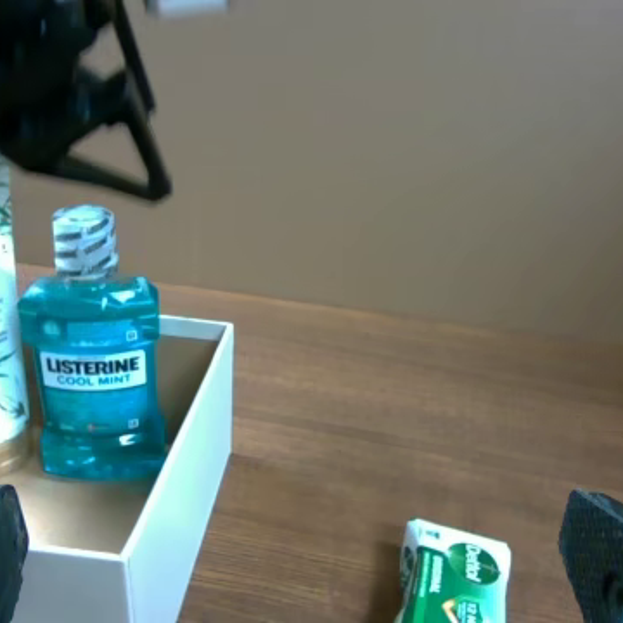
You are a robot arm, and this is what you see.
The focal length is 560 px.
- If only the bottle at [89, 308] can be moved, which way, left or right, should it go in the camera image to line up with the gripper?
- right
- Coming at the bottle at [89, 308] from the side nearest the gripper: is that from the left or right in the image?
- right
